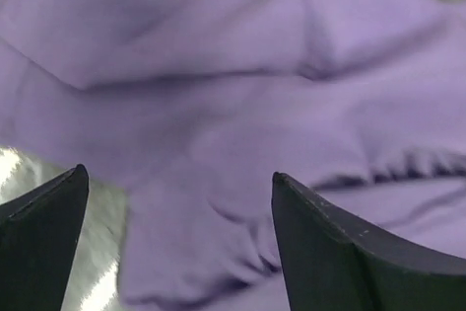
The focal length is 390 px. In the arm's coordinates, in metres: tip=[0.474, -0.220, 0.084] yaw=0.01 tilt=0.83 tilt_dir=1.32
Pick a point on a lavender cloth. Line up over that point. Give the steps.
Lavender cloth: at (323, 74)
Spot straight below the gripper: (150, 154)
Error right in the picture ≈ 0.101 m
Error up in the picture ≈ 0.046 m
Picture right, in the arm's axes = (cos(yaw), sin(yaw)) = (cos(0.01), sin(0.01)) = (1.000, 0.010)
Picture up, in the arm's axes = (-sin(yaw), cos(yaw)) = (-0.010, 1.000)
Move = error right · picture right + error up · picture up = 0.101 · (1.000, 0.010) + 0.046 · (-0.010, 1.000) = (0.101, 0.047) m
Target = tip + move = (0.474, -0.220) + (0.101, 0.047) = (0.575, -0.173) m
Distance to move = √(0.101² + 0.047²) = 0.111 m
Lined up before the move (within 0.02 m)? 0.111 ≥ 0.02, so no
